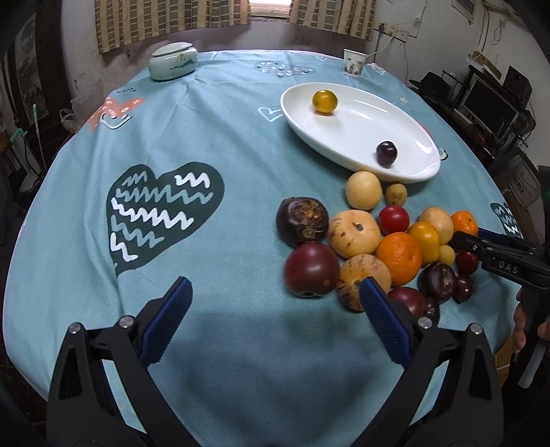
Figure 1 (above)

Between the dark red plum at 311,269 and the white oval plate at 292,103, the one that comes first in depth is the dark red plum.
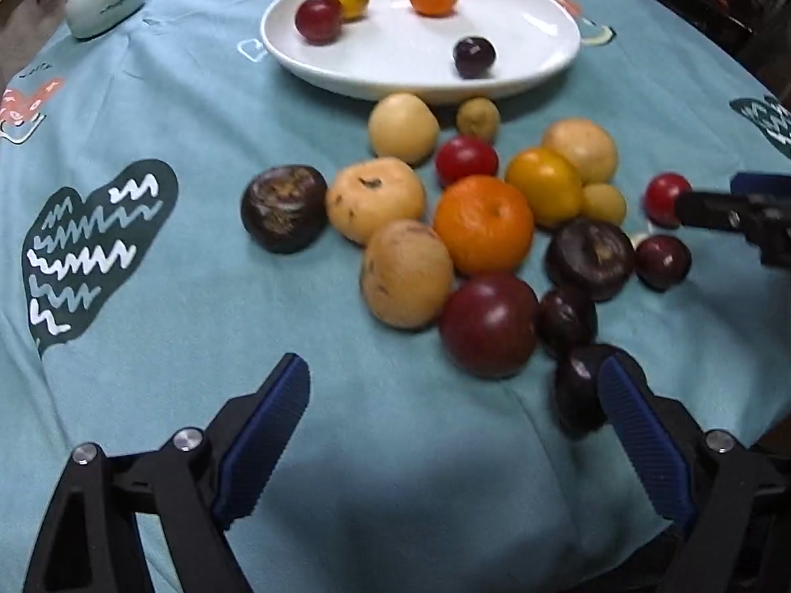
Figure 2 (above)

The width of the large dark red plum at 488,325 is 3.6 cm.
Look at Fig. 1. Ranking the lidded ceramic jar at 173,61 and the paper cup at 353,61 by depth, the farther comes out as the paper cup.
